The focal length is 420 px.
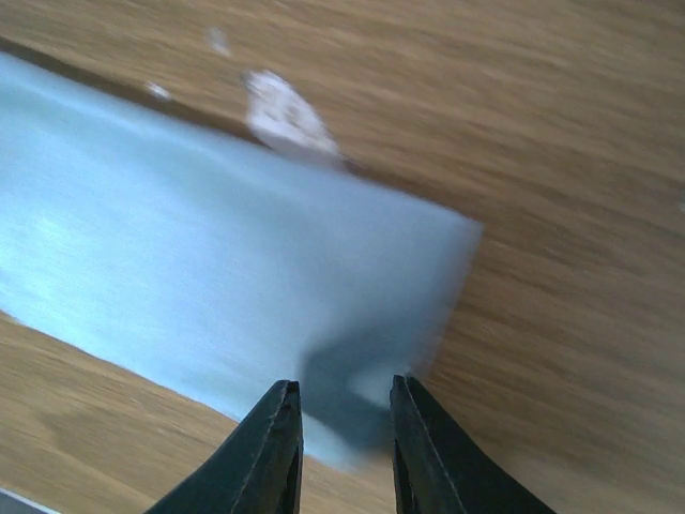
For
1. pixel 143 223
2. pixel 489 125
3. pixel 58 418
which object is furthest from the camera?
pixel 58 418

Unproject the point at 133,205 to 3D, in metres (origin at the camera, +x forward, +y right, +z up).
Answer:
(0.100, -0.051, 0.013)

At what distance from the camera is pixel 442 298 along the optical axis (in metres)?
0.089

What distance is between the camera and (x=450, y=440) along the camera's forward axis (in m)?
0.065

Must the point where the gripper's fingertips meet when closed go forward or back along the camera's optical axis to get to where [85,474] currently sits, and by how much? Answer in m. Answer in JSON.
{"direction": "forward", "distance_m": 0.030}

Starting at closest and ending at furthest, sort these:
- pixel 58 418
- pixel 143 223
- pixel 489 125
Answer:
pixel 489 125 < pixel 143 223 < pixel 58 418

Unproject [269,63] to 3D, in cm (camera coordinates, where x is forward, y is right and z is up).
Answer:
(8.5, -1.5, 4.0)

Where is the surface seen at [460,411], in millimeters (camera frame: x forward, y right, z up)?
(94, 26, -35)

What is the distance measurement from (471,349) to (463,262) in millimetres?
19

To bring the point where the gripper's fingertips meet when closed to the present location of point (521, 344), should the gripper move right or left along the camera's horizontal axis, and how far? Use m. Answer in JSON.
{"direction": "right", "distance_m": 0.037}

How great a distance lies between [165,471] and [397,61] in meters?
0.122

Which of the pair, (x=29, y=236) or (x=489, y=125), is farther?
(x=29, y=236)

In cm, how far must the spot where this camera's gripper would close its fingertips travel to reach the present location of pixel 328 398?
0.6

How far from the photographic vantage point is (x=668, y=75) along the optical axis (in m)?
0.071

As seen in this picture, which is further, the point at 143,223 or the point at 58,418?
the point at 58,418

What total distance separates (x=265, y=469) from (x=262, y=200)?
0.054m

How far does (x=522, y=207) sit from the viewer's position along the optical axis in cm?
8.1

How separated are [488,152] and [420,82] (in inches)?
0.74

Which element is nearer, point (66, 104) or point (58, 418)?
point (66, 104)

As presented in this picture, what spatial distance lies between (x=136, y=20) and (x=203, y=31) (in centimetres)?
1.6

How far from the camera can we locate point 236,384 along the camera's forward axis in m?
0.105

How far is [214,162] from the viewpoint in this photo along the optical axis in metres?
0.093

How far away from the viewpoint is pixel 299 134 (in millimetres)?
87

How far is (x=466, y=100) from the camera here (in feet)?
0.259

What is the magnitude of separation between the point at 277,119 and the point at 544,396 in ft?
0.269

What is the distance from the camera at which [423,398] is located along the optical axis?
0.262 ft

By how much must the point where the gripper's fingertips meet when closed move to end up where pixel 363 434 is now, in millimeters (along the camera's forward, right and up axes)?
(5, 4, -10)
